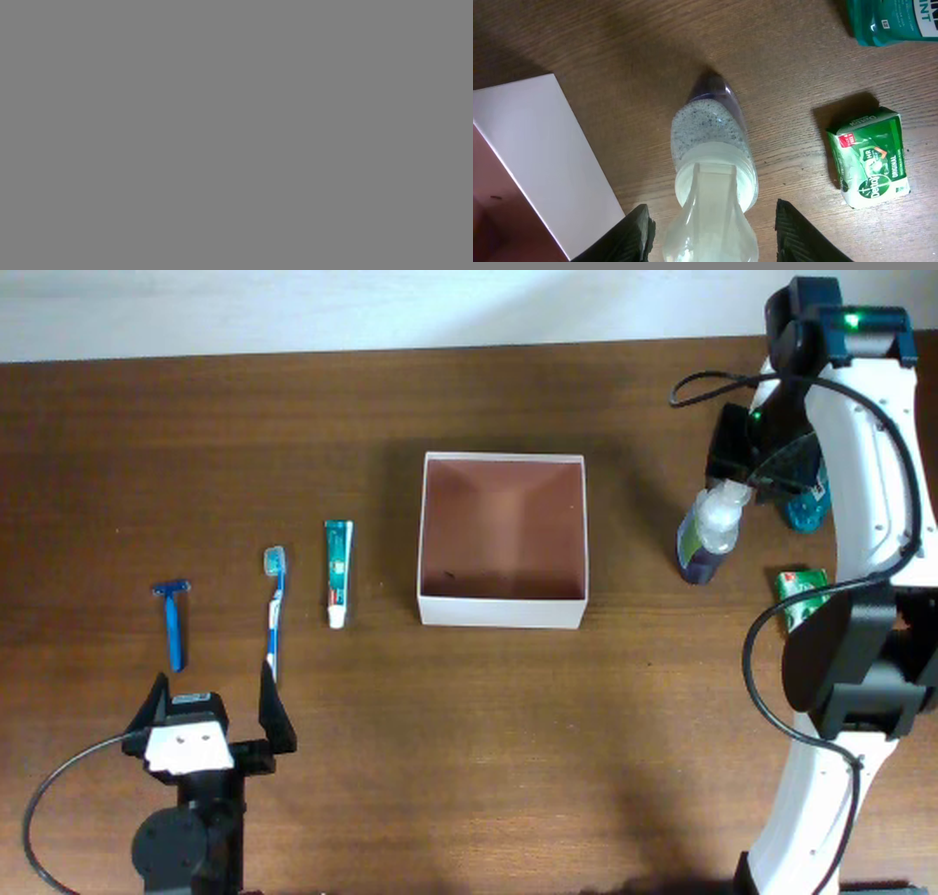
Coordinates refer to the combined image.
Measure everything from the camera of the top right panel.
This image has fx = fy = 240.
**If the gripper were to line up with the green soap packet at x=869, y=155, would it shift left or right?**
Right.

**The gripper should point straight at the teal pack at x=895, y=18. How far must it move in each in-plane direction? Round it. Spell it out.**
Right by twelve centimetres / up by seven centimetres.

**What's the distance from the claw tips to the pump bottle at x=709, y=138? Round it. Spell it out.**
Four centimetres.

